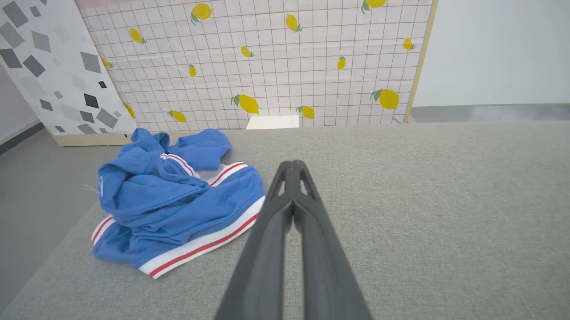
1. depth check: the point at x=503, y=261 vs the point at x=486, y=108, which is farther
The point at x=486, y=108.
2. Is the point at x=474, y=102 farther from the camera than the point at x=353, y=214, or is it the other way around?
The point at x=474, y=102.
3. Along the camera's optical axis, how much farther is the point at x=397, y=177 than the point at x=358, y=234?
Around 6.2 cm.
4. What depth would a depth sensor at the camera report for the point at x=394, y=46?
Around 74.8 cm.
